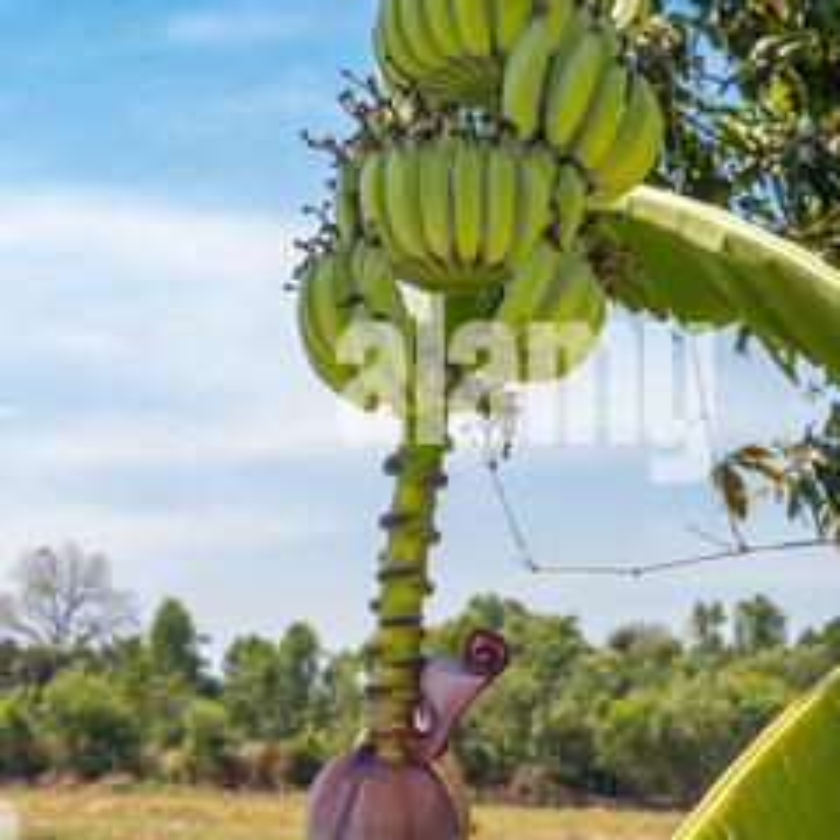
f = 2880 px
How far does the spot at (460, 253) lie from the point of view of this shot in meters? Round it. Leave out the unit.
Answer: 2.4
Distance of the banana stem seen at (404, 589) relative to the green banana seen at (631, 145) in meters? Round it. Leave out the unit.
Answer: 0.5
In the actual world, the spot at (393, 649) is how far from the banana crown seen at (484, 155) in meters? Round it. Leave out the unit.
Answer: 0.4
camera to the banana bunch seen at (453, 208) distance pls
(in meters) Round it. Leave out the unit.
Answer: 2.4
